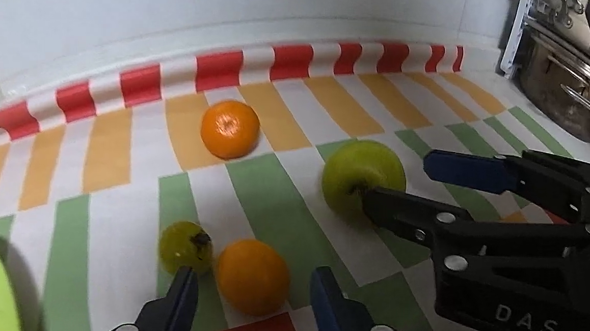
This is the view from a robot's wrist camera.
Question: Distance of the big orange located at <252, 276> from the lens?
(A) 13.1 centimetres
(B) 23.8 centimetres
Answer: A

Question: Please work out how wide the big orange located at <252, 276> is.
(A) 1.8 centimetres
(B) 7.6 centimetres
(C) 3.7 centimetres
Answer: C

